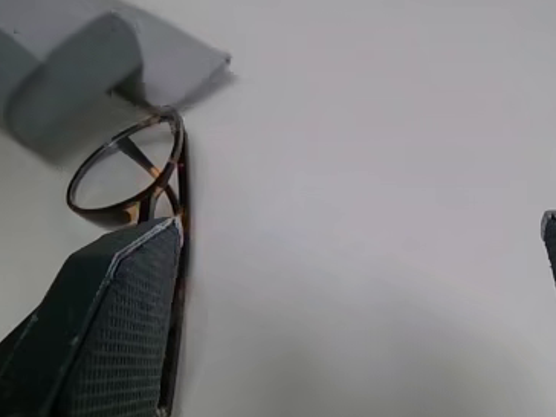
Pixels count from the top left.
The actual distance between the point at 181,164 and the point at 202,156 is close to 1.4 cm.
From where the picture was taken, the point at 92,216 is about 21.6 cm away.
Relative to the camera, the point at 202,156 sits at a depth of 25.3 cm.
